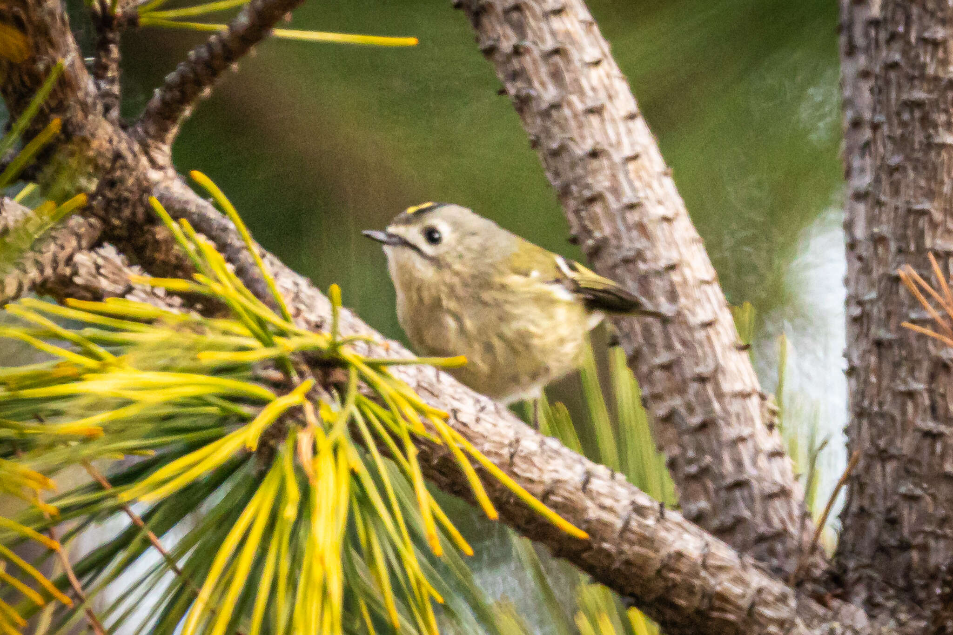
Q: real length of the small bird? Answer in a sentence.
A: Along its longest axis, the small bird measures 97 millimeters.
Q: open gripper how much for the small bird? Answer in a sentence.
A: The small bird is approximately 48 millimeters in width.
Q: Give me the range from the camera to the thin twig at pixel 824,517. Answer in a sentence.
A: From where the picture was taken, the thin twig at pixel 824,517 is about 322 millimeters away.
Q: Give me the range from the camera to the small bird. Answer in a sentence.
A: Seen from the camera, the small bird lies at a depth of 408 millimeters.
